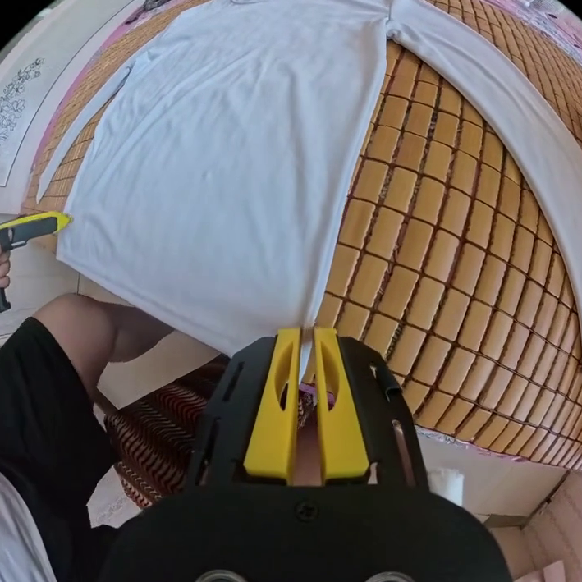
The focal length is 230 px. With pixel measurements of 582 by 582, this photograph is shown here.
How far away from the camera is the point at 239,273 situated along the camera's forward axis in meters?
0.178

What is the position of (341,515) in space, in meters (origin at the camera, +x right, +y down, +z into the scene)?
(0.011, 0.049, 0.034)

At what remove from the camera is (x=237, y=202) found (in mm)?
180

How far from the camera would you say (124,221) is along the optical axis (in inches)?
8.68

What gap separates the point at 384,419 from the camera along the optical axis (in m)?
0.062

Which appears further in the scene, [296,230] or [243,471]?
[296,230]

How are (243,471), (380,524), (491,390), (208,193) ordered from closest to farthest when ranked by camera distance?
1. (380,524)
2. (243,471)
3. (491,390)
4. (208,193)

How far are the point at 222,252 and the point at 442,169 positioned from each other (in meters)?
0.183

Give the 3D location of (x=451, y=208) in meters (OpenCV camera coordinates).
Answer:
(0.114, -0.065, 0.140)

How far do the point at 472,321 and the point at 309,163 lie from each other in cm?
16.8

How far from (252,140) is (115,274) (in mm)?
204

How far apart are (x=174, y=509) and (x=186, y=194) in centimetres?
22.6

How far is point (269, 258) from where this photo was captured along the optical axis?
171 millimetres

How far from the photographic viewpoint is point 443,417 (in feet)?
0.455

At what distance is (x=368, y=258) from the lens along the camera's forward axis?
15.6cm

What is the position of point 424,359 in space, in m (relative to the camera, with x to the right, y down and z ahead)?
(0.096, 0.047, 0.143)

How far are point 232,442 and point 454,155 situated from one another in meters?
0.225

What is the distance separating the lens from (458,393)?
135 mm

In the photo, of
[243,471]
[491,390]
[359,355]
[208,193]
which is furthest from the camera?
[208,193]

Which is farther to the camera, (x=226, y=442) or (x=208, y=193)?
(x=208, y=193)

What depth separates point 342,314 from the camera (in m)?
0.160

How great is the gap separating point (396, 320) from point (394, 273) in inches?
1.28
